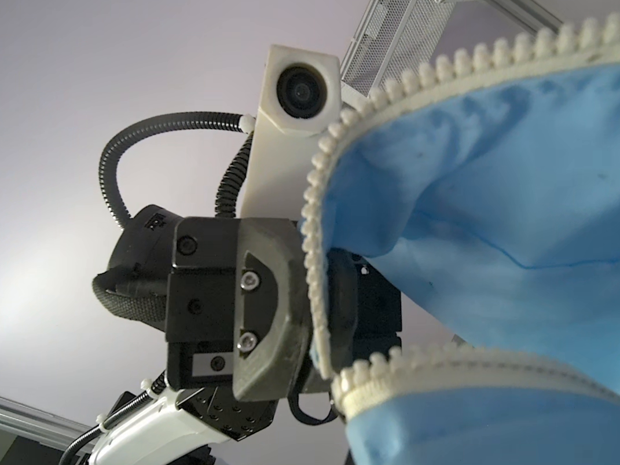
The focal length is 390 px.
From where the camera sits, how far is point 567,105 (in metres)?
0.053

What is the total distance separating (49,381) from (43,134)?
413mm

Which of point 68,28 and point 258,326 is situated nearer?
point 258,326

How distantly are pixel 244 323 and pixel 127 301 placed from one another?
0.110 metres

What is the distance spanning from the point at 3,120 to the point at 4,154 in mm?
51

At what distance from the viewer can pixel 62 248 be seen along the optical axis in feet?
2.476

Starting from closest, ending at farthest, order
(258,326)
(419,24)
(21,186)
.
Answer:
(258,326)
(419,24)
(21,186)

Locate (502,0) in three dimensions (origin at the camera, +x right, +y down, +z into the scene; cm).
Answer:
(33.6, -37.8, 63.8)

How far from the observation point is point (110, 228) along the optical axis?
2.442 feet

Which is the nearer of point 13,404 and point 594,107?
point 594,107

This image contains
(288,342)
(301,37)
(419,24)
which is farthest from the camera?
(301,37)

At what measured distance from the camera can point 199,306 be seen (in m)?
0.182

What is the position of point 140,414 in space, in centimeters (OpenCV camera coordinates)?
(-15.0, 15.6, 38.4)

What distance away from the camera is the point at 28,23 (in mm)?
698

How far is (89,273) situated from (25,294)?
11.2 centimetres

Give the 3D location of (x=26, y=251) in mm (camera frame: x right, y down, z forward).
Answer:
(-471, 31, 759)

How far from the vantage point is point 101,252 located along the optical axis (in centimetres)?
75.2

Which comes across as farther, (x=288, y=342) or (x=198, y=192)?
(x=198, y=192)

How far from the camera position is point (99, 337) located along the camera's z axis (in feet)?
2.557

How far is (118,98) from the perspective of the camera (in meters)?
0.708

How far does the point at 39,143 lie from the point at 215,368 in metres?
0.703

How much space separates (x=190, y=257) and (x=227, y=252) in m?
0.016

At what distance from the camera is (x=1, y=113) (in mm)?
723
